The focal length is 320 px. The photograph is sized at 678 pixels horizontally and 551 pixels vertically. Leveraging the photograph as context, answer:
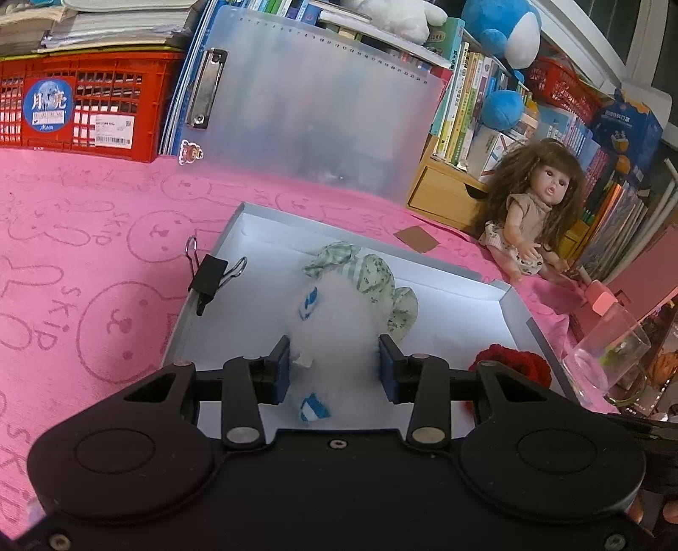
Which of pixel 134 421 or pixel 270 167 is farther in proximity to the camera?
pixel 270 167

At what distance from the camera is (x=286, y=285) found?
9.17 inches

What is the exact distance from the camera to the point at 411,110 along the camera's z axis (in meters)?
0.393

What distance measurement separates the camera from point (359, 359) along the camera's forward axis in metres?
0.137

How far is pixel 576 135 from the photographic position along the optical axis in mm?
487

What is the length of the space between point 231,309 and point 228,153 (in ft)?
0.797

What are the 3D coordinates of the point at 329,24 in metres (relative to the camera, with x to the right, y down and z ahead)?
(-0.011, -0.325, 0.332)

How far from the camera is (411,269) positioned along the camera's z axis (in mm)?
298

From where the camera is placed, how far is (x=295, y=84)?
346 millimetres

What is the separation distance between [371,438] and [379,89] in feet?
1.371

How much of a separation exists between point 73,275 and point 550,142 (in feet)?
2.082

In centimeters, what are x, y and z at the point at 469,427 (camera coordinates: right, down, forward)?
(8.9, 10.8, 18.1)

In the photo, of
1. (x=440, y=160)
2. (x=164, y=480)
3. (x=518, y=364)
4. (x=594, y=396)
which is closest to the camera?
(x=164, y=480)

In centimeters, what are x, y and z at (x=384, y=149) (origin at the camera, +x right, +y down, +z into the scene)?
(6.6, -16.5, 41.7)

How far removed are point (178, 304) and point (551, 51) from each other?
76.2cm

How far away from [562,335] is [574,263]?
16.39 inches

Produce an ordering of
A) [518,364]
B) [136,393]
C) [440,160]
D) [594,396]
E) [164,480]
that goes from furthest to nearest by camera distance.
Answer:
[440,160], [594,396], [518,364], [136,393], [164,480]

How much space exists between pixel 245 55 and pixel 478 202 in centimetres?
42.4

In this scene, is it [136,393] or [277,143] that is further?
[277,143]

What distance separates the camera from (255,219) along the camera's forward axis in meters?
0.263

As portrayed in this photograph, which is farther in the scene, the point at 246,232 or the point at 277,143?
the point at 277,143

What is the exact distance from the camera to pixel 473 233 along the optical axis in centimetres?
51.2

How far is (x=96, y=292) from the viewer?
0.165 m
